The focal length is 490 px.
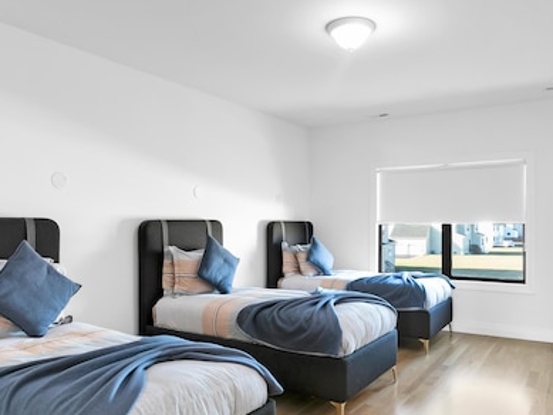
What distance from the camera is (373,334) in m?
3.53

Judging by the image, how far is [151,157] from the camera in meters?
4.50

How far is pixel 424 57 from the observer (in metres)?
3.96

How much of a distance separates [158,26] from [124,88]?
975 millimetres

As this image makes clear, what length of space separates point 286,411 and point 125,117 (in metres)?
2.75

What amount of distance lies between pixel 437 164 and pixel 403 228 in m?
0.95

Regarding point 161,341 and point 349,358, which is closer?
point 161,341

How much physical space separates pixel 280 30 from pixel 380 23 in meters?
0.68

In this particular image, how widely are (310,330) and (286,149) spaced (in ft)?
11.6

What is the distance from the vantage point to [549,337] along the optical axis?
510cm

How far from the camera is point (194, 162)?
16.3 feet

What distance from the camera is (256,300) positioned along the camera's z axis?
3843 mm

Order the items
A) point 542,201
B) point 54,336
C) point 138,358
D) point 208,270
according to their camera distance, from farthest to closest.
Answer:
point 542,201 > point 208,270 > point 54,336 > point 138,358

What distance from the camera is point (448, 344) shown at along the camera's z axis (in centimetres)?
511

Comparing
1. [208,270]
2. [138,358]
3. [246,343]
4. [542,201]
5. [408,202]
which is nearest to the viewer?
[138,358]

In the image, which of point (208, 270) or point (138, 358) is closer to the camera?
point (138, 358)

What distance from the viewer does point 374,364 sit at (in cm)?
351

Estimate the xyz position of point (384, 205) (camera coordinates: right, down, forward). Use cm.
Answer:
(144, -2, 637)

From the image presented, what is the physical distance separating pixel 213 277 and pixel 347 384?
5.51 ft

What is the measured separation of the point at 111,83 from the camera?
4.16 m

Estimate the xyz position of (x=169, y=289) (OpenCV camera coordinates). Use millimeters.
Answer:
(-931, 724, 4281)

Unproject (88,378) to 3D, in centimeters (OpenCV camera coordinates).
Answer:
(-74, 68, 193)

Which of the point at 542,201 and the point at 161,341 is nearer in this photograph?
the point at 161,341
